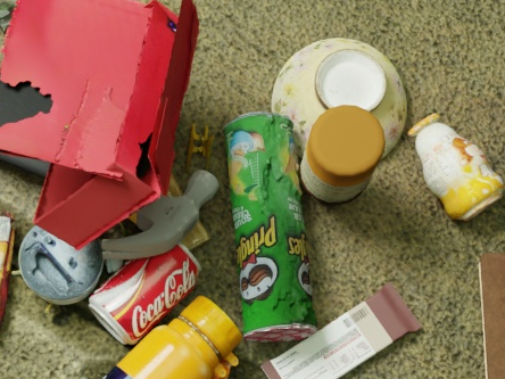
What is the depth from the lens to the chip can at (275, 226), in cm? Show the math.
Edge pixels: (259, 111), (279, 340)
True size across the line of sight ~ 22.8 cm
Size in the image = sqrt((279 - 259)**2 + (340 - 111)**2) = 230 px
Focal length ~ 1040 px
Distance = focal length * true size / size in the image = 1040 * 22.8 / 230 = 103.1 cm
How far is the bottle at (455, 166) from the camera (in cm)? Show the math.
Edge pixels: (420, 120), (483, 210)
True size across the line of sight ~ 11.1 cm
Size in the image = sqrt((483 - 420)**2 + (210 - 120)**2) = 110 px
Distance = focal length * true size / size in the image = 1040 * 11.1 / 110 = 104.9 cm
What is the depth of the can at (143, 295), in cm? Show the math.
Edge pixels: (104, 328), (189, 249)
True size across the line of sight ~ 11.3 cm
Size in the image = sqrt((189 - 104)**2 + (328 - 249)**2) = 116 px
Distance = focal length * true size / size in the image = 1040 * 11.3 / 116 = 101.3 cm
